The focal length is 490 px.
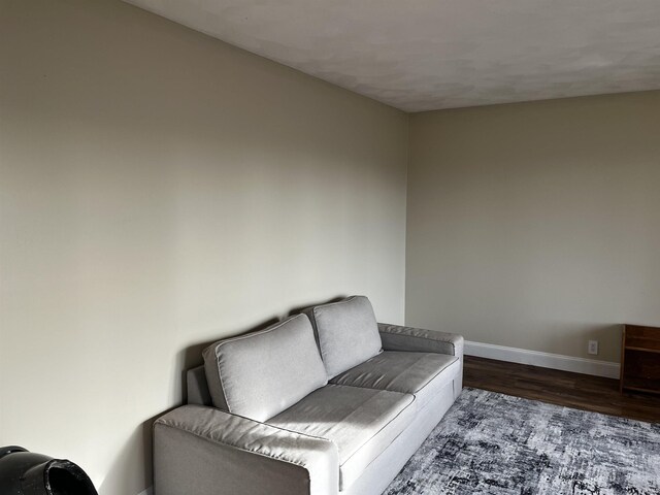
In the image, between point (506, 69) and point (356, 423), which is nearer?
point (356, 423)

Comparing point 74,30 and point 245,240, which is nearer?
point 74,30

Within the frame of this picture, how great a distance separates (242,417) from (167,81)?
67.8 inches

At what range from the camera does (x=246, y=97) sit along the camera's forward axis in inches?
119

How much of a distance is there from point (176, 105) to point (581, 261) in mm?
3626

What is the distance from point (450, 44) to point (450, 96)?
144 cm

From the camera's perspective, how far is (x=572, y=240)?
4.40m

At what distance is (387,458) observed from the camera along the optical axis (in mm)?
2615

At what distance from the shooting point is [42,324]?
203 centimetres

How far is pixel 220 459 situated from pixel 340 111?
279 cm

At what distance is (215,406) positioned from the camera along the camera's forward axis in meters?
2.54

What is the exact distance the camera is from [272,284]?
3312 millimetres

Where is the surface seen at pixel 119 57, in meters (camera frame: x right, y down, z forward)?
(-0.97, -0.87, 2.27)

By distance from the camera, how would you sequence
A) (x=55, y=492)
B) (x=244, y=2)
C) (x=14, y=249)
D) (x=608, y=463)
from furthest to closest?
(x=608, y=463), (x=244, y=2), (x=14, y=249), (x=55, y=492)

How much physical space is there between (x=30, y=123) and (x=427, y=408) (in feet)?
8.66

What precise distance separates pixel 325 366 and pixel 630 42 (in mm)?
2637

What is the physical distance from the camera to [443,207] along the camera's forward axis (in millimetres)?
5000

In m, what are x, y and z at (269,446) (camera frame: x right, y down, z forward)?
(-0.26, 0.85, 2.12)

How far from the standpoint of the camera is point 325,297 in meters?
3.89

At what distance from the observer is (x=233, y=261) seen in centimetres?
298

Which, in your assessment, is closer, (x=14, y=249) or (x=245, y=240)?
(x=14, y=249)

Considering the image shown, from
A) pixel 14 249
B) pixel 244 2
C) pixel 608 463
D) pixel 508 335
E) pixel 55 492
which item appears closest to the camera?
pixel 55 492

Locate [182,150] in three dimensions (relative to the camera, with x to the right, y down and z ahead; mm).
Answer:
(-781, -515, 2609)
